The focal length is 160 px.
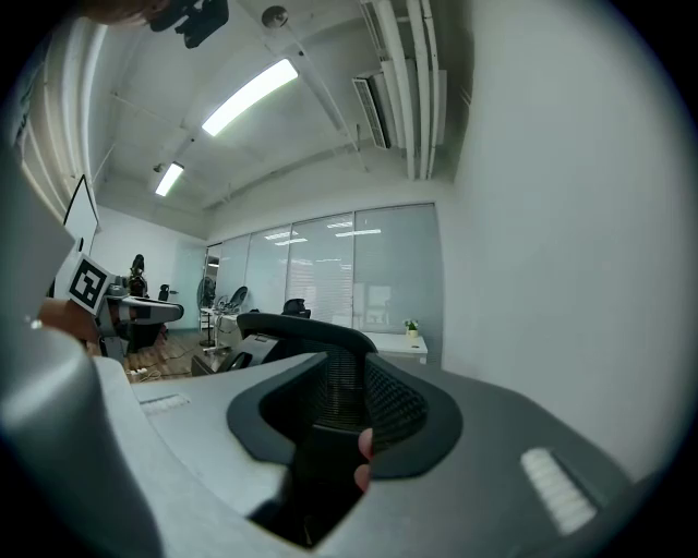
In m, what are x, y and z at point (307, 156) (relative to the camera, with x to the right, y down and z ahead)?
(-0.629, -1.900, 2.253)

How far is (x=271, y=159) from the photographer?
2366 mm

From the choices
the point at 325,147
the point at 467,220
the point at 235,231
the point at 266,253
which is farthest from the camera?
the point at 235,231

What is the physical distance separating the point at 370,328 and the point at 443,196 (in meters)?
1.892

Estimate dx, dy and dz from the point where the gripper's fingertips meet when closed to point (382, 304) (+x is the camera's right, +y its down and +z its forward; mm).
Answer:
(430, 289, 1825)

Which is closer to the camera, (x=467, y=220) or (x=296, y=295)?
(x=467, y=220)

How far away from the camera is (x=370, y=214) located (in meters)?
2.143

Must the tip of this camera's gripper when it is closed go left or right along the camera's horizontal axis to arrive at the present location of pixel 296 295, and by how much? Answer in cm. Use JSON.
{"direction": "left", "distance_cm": 74.7}

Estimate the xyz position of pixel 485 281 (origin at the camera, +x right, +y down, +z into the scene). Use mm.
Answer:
(1179, 49, 1161)

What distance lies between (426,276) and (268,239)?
259.6 centimetres

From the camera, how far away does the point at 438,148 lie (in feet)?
6.125

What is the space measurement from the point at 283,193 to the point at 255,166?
0.741 meters

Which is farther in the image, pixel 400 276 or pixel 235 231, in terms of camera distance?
pixel 235 231

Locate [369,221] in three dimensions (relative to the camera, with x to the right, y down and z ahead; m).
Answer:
(0.299, -0.725, 2.135)

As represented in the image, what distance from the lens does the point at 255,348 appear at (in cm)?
18.8

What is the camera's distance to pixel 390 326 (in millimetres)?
1858

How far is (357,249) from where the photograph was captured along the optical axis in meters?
2.144

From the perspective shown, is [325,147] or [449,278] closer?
[449,278]

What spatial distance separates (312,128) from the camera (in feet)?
6.089

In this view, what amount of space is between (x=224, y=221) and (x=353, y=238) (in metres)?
3.558

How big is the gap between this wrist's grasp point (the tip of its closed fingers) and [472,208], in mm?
1873

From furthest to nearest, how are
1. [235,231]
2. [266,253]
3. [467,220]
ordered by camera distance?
[235,231], [266,253], [467,220]

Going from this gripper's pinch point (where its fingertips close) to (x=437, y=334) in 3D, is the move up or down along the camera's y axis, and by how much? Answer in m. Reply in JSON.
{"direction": "down", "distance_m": 0.594}

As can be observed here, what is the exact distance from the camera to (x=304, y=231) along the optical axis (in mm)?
2494

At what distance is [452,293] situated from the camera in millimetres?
1632

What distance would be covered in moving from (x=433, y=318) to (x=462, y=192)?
1454 mm

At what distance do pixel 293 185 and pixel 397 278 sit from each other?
7.999 ft
